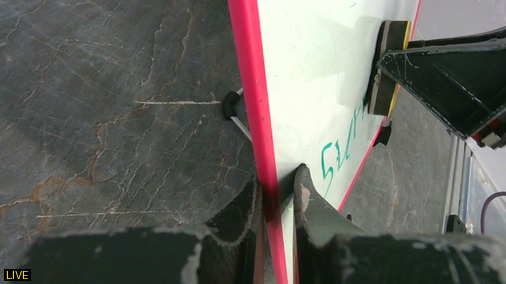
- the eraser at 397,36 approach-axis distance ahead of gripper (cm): 10.6
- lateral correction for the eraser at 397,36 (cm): right: 8.5
